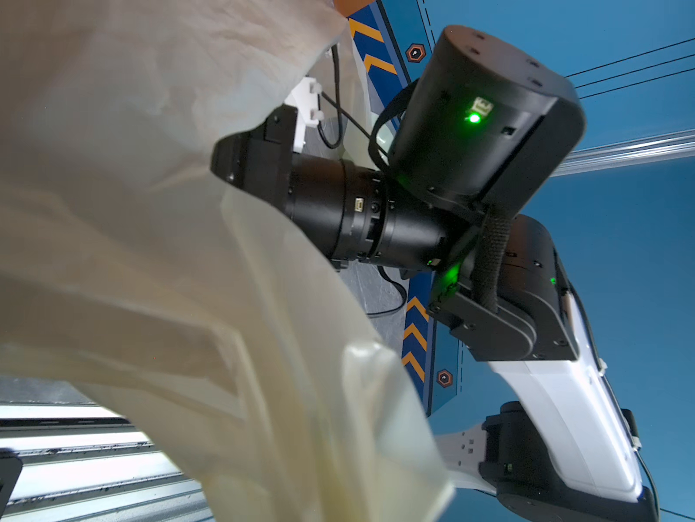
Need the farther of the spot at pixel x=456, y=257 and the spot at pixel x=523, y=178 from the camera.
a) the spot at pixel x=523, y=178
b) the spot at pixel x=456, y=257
b)
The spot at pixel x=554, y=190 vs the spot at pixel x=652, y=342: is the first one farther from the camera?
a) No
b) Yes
b)
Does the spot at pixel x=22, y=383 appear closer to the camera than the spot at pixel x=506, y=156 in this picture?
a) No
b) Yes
a)
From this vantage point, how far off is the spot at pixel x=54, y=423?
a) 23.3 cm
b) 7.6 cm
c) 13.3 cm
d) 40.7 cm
a)
